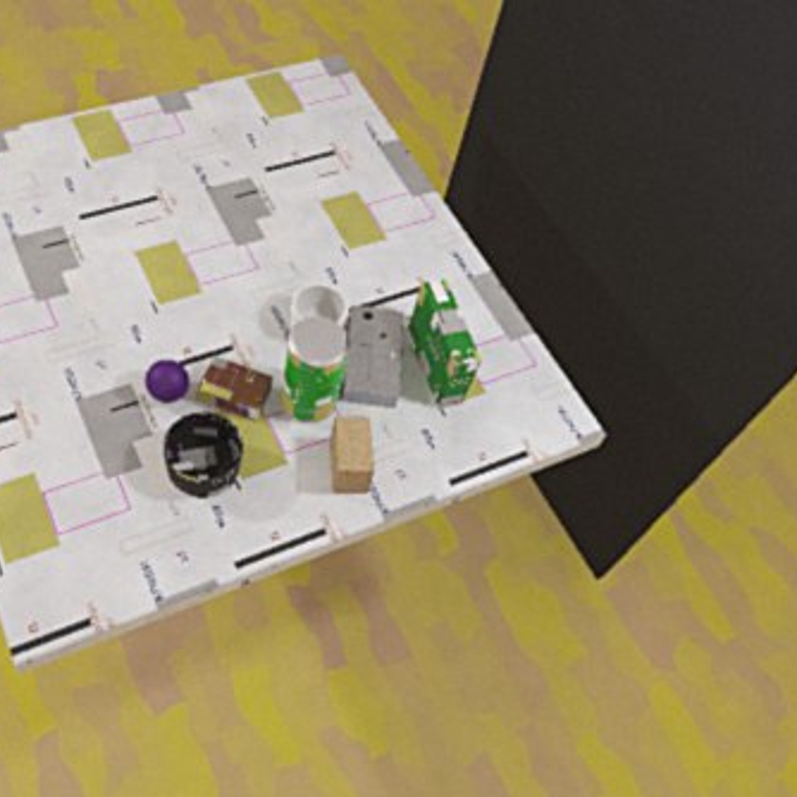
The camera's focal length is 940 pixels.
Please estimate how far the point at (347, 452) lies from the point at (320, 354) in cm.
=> 10.9 cm.
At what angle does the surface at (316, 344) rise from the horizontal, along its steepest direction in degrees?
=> 0 deg.
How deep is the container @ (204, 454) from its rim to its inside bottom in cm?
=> 4.3 cm.
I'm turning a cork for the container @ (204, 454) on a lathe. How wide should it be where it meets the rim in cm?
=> 8.3 cm.
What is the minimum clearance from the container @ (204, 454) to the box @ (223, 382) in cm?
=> 3.4 cm.
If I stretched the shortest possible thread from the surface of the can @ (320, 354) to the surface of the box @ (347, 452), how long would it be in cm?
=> 2.6 cm.
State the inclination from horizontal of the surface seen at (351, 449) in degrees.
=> 0 deg.
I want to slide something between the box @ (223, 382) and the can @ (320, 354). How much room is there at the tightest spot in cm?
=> 1.3 cm.
